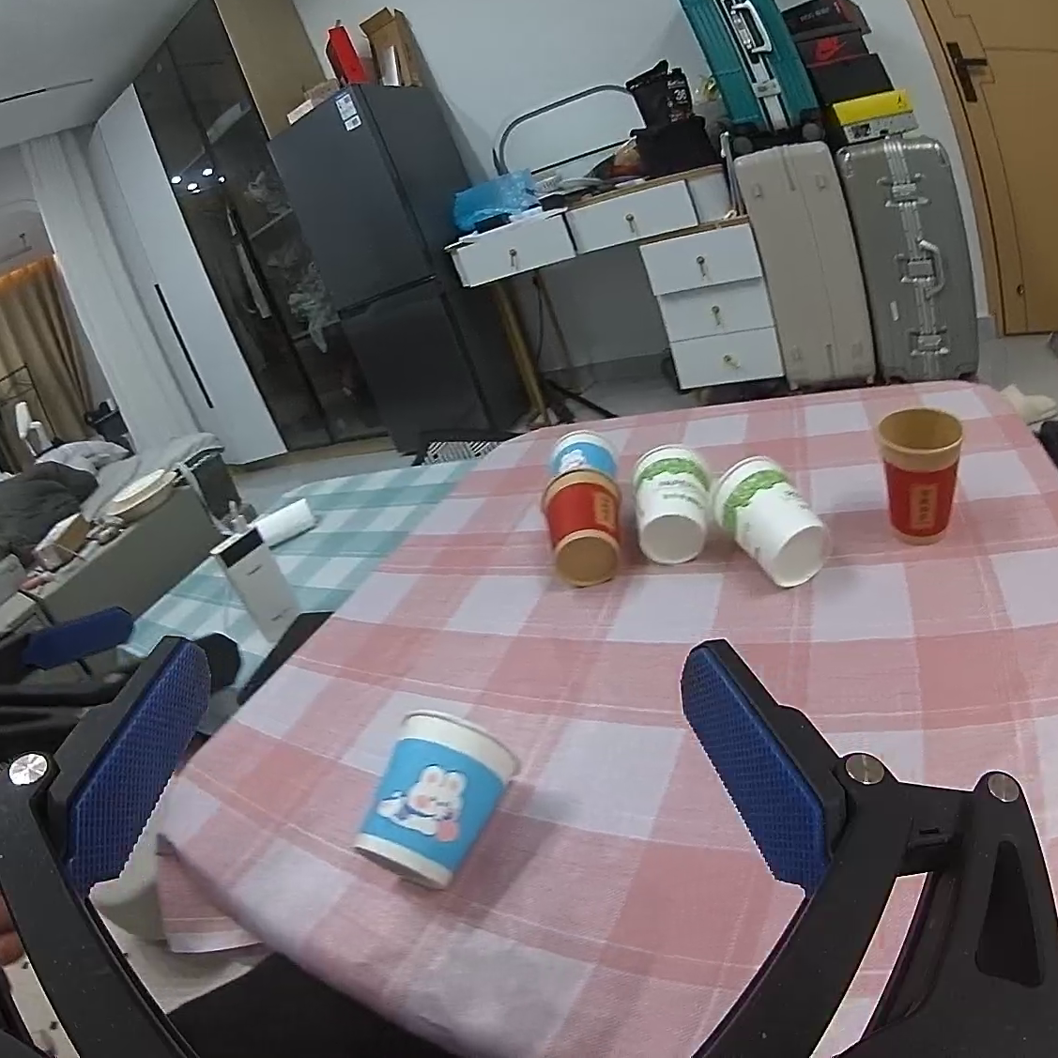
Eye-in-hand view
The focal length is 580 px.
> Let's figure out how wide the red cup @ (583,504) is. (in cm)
~5.9 cm
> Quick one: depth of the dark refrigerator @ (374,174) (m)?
~1.851 m
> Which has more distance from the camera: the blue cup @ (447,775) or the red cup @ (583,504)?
The red cup
